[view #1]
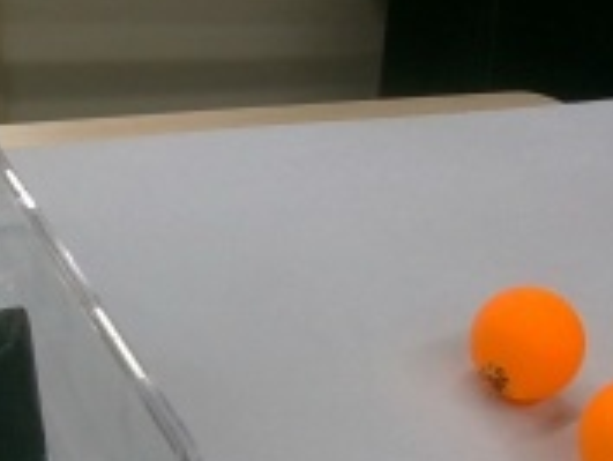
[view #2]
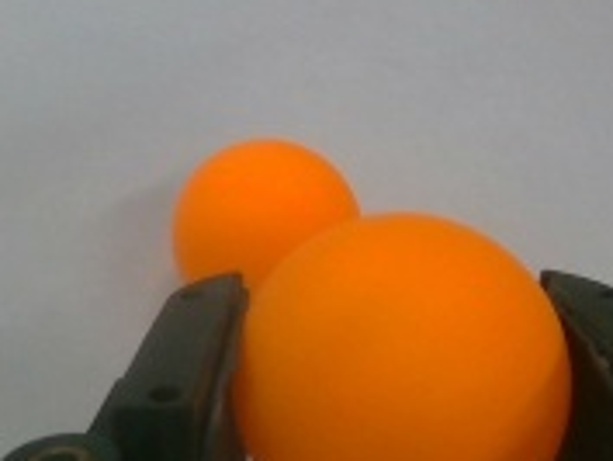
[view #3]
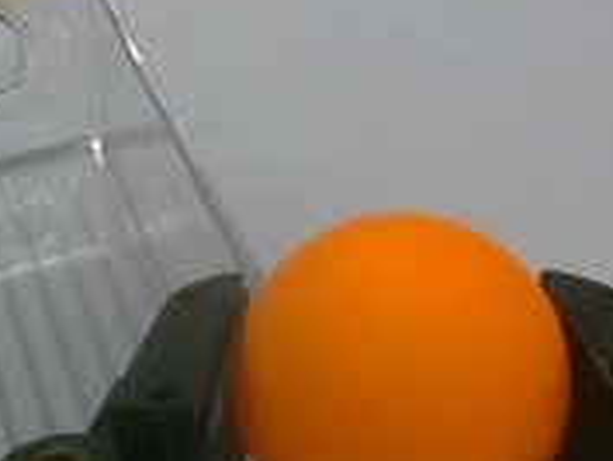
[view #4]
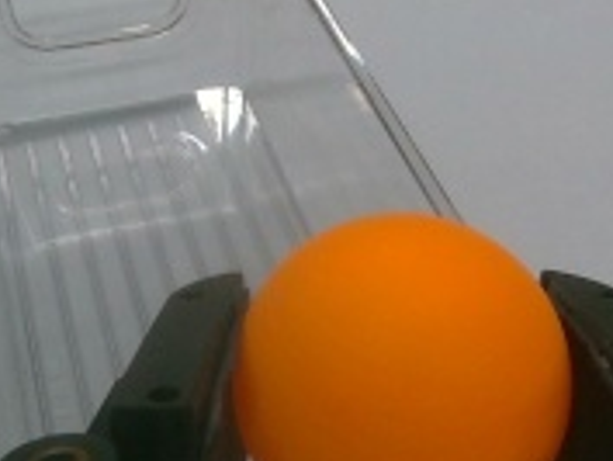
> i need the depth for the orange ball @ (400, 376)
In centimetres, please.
7
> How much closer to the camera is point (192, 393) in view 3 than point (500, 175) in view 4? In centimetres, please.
20
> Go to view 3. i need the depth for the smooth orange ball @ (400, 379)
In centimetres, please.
7
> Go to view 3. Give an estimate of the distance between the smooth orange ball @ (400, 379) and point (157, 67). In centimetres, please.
27
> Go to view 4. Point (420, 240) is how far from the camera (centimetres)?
7
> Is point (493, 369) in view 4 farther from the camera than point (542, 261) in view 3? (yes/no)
No
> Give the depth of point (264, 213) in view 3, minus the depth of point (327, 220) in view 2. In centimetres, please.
12
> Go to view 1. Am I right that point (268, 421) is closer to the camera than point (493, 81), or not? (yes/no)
Yes
